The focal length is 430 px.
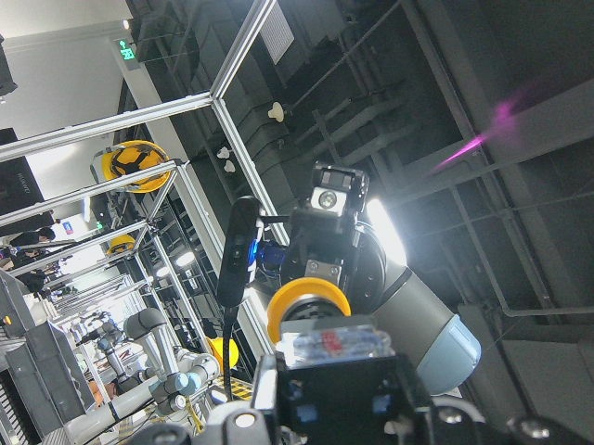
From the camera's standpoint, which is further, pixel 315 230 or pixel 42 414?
pixel 42 414

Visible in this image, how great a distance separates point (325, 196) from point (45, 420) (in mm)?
1699

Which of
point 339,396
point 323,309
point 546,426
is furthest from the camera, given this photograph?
point 323,309

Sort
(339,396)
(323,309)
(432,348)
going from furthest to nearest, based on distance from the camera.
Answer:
(432,348) → (323,309) → (339,396)

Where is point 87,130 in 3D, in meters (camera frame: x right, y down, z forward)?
(-0.562, -0.250, 1.142)

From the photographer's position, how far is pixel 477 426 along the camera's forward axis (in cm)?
10.3

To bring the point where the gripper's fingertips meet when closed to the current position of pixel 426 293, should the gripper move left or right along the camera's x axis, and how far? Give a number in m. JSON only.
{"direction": "right", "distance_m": 0.111}

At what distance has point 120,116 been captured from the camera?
116.9cm

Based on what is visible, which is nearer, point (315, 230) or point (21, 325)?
point (315, 230)

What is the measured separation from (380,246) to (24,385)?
1.680m

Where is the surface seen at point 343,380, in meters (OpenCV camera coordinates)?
(0.012, 0.044, 0.121)

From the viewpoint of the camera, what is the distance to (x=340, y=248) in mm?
234

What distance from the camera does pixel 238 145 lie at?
4.113 feet

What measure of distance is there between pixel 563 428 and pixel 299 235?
0.513ft

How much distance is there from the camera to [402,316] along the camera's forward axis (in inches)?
15.82

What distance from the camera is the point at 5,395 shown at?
4.647ft

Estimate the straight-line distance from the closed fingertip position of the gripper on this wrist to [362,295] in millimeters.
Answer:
135

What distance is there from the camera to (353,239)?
232 mm

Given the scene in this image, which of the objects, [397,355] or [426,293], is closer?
[397,355]

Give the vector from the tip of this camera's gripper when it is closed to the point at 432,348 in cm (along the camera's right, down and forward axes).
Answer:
(11.0, 5.7, 23.8)

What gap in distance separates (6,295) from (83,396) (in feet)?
2.063

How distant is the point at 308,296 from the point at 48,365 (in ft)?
5.620

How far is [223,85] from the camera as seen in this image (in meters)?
1.220

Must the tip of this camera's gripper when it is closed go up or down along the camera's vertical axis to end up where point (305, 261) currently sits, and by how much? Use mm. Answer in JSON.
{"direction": "up", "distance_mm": 36}

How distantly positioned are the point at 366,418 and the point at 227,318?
0.252 m

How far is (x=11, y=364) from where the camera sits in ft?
4.968

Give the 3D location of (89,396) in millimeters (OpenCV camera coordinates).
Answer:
(-826, 679, 1691)
